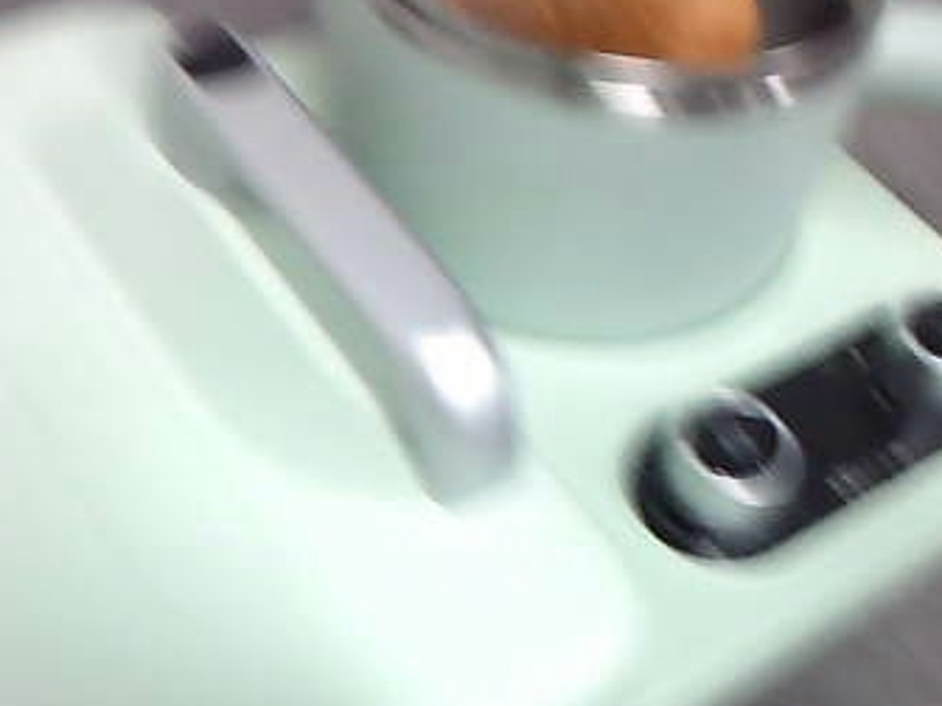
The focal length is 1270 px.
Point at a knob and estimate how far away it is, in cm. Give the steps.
Pixel: (733, 460)
Opposite edges: (683, 416), (775, 522)
Size in pixels = sqrt((775 - 683)^2 + (522 - 416)^2) = 140 px
True size ≈ 3.6 cm
Depth = focal length * true size / size in pixels = 1270 * 3.6 / 140 = 32.7 cm
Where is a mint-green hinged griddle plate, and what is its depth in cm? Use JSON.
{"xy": [147, 696], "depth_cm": 25.4}
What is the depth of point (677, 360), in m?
0.367
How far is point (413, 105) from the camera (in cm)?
31.5
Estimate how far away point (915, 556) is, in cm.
34.0
